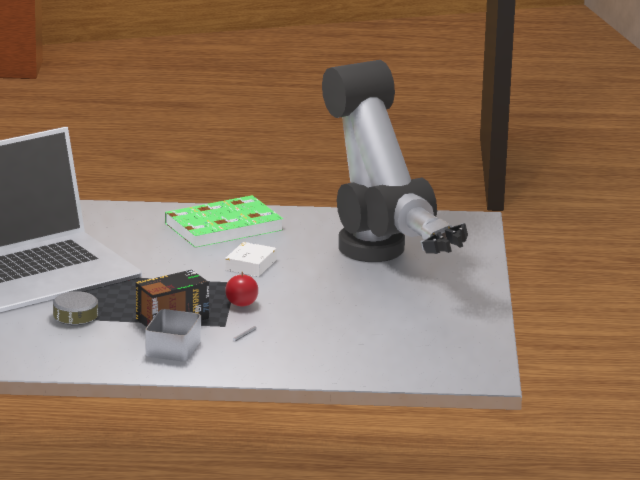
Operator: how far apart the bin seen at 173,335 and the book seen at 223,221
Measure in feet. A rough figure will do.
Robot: 2 ft
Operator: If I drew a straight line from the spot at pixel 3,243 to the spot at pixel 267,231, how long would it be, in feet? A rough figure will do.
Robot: 2 ft
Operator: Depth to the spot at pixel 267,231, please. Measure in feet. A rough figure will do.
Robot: 17 ft
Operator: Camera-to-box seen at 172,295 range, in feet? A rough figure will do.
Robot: 16 ft
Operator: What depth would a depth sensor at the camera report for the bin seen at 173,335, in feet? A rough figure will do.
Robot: 15 ft
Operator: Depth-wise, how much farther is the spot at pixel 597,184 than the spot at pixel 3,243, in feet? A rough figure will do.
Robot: 7 ft
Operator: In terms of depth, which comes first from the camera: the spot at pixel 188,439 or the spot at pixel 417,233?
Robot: the spot at pixel 417,233
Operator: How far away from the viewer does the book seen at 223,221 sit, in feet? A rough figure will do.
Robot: 17 ft
